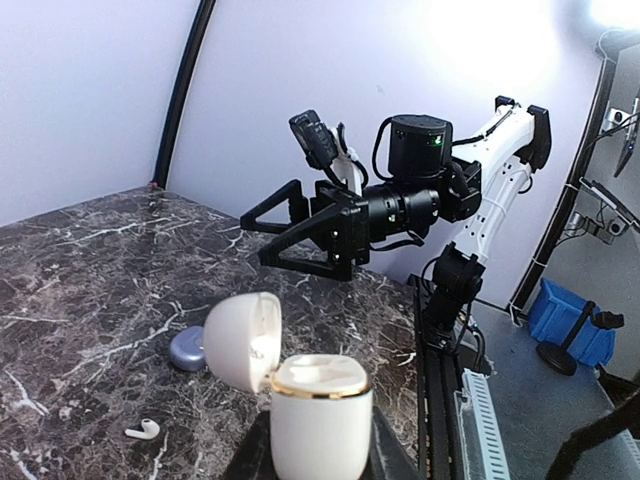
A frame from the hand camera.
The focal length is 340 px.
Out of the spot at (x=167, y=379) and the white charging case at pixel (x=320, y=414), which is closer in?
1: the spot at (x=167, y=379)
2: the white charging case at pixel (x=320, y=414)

2

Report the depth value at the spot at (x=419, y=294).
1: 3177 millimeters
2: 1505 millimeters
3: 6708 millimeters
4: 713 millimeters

4

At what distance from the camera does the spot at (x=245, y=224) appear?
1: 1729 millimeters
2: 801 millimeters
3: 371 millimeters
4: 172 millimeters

3

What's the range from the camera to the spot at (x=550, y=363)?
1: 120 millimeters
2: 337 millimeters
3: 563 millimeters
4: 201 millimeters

3

